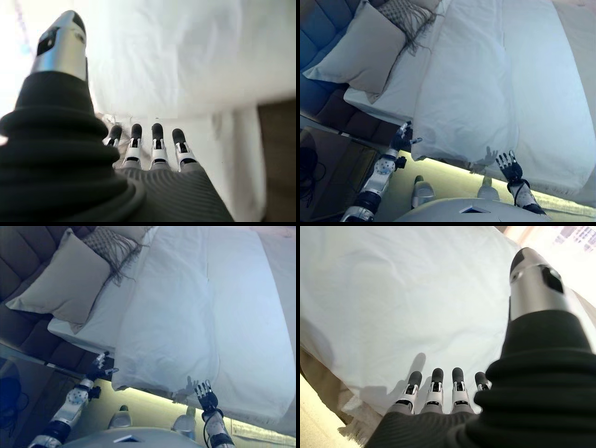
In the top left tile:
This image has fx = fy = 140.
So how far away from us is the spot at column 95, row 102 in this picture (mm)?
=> roughly 1066 mm
